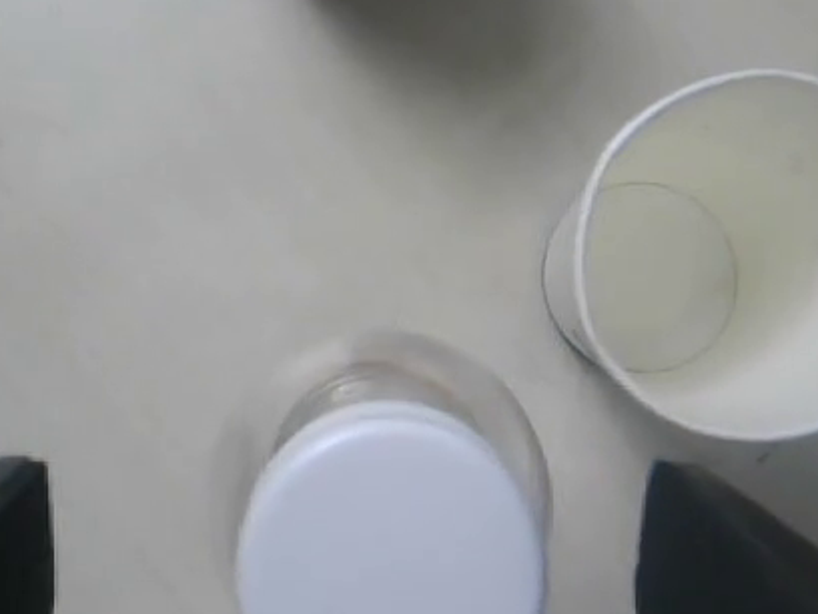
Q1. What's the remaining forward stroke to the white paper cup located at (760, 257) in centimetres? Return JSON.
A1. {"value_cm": 14.6}

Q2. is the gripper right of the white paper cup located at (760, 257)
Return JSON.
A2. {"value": false}

